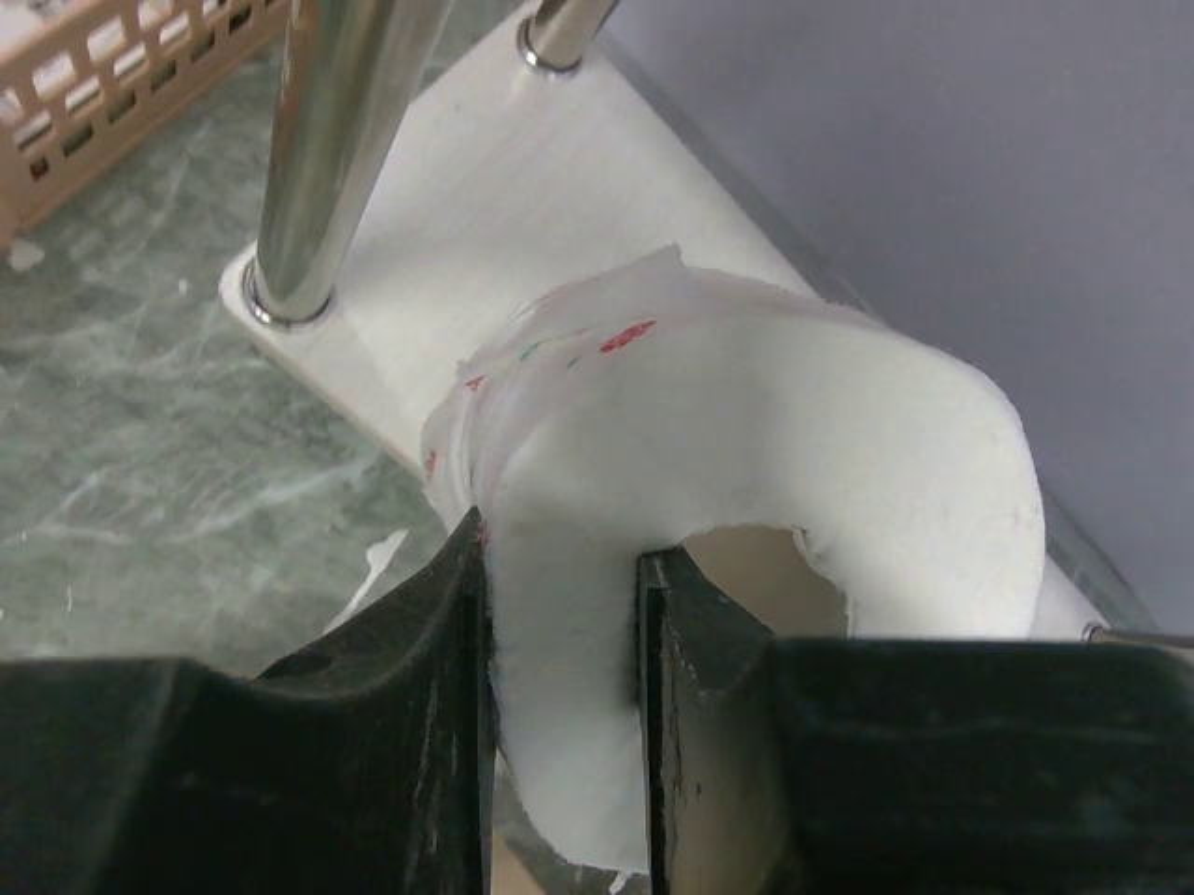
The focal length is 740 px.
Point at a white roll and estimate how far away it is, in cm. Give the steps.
Location: (657, 405)
Opposite edges: (497, 643), (957, 361)
Apparent span = √((957 − 497)² + (643 − 361)²) = 540 px
Physical span ≈ 8.2 cm
Depth = focal length × physical span / apparent span = 740 × 8.2 / 540 = 11.2 cm
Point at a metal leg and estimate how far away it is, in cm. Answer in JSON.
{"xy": [359, 55], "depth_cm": 13.1}
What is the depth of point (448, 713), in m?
0.089
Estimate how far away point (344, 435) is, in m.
0.321
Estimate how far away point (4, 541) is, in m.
0.262
